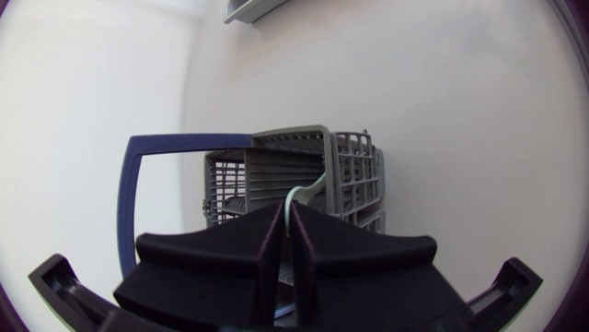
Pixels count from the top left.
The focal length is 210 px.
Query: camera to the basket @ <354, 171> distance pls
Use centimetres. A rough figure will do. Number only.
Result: 13
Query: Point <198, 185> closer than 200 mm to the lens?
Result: No.
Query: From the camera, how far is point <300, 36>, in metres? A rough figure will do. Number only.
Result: 0.29
